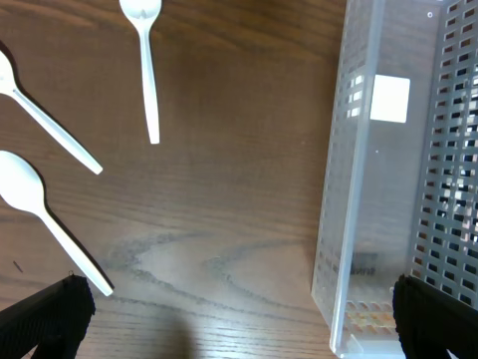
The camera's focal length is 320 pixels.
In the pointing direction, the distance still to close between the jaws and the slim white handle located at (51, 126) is 217 mm.
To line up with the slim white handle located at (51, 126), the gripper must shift left.
